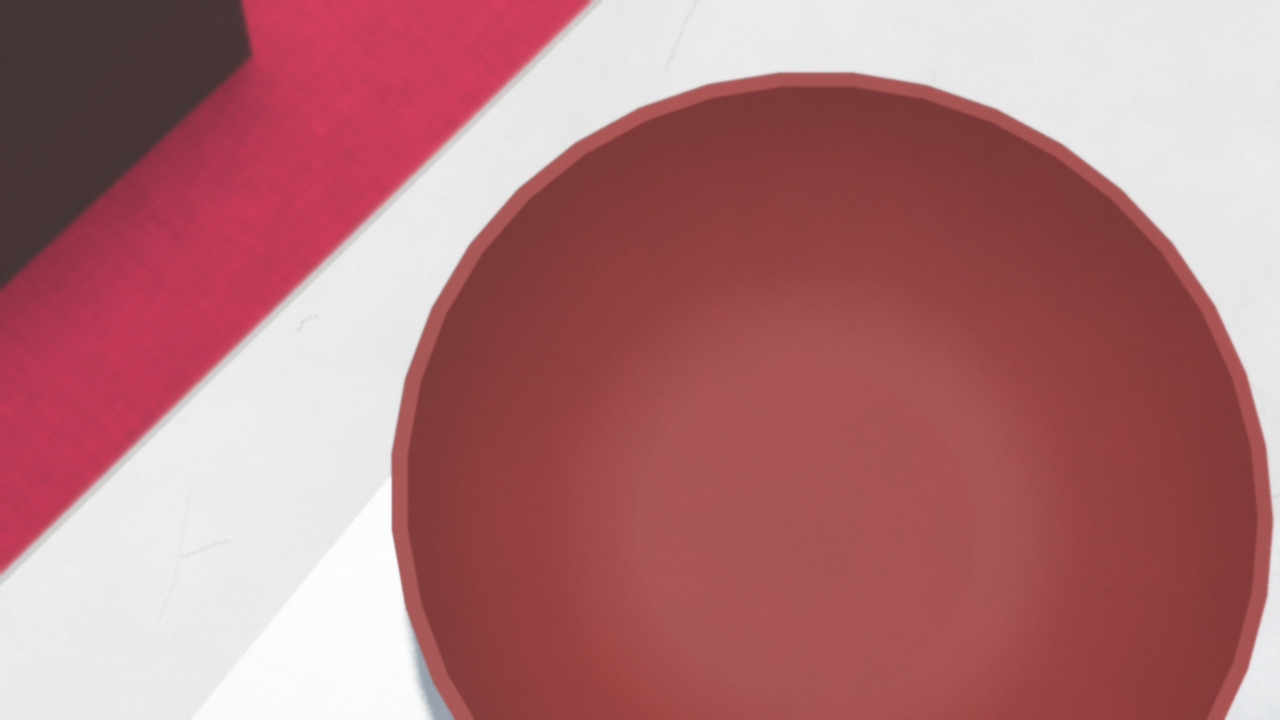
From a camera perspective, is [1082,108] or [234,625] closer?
[234,625]

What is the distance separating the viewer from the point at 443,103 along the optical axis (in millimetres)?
1305

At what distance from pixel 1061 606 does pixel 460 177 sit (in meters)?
0.15

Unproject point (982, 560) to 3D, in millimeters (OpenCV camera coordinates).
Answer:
(68, 40, 485)

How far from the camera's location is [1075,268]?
477 millimetres

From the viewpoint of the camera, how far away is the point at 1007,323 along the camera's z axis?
0.49 m

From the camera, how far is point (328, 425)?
0.49m

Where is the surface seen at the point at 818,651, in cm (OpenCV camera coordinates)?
(3.5, 5.7, 47.7)

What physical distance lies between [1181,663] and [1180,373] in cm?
5.6

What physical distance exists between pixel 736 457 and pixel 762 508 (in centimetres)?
1.2

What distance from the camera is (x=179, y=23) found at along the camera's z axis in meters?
1.19

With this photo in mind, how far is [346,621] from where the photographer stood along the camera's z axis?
0.48 metres

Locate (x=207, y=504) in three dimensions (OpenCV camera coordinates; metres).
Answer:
(-0.086, 0.029, 0.480)

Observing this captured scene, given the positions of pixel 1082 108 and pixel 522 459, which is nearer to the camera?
pixel 522 459

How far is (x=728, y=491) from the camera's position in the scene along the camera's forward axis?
0.48 m

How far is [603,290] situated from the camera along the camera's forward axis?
0.48 m

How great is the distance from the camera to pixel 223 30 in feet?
4.08

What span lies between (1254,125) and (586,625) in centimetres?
18.1

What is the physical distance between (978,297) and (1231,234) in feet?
0.21
